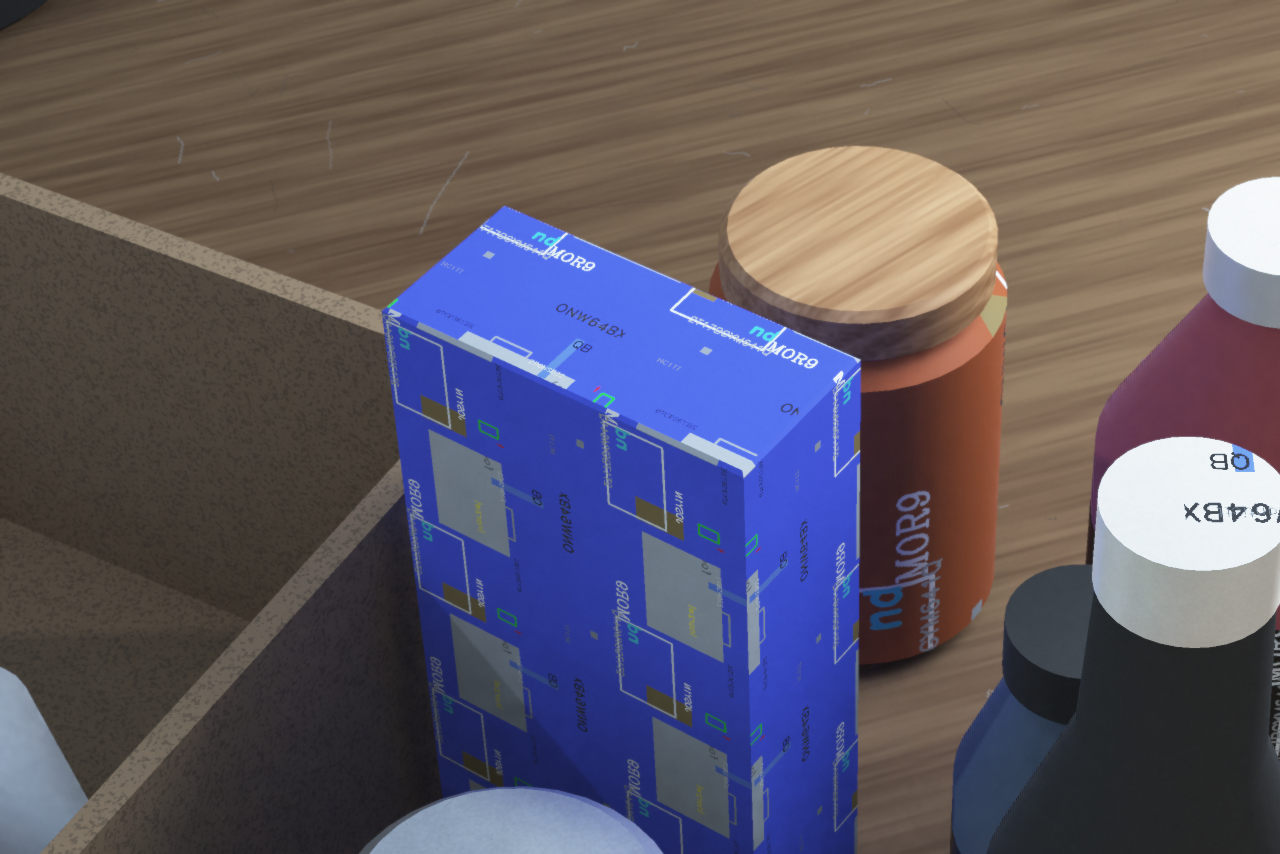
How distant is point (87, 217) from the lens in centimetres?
74.1

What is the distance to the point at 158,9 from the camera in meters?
1.011

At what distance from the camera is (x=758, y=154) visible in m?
0.944

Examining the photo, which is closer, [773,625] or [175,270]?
[773,625]

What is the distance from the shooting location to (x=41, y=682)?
0.793 m

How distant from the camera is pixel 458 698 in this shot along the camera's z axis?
0.680 metres

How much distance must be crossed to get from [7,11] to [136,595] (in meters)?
0.262

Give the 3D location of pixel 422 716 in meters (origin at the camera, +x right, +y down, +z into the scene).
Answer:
(-0.048, 0.064, 0.710)

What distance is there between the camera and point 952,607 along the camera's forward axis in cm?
78.0

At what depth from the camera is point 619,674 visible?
2.091 ft

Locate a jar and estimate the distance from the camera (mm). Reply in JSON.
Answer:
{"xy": [924, 352], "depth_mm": 725}

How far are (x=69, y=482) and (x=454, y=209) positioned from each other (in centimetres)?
16.9

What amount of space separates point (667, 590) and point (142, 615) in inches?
9.39

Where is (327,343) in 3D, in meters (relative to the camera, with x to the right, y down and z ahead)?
(-0.070, -0.019, 0.718)

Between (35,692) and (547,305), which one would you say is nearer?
(547,305)

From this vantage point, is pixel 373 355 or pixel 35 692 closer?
pixel 373 355

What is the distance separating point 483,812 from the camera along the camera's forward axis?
600 millimetres

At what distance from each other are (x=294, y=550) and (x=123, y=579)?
0.065 m
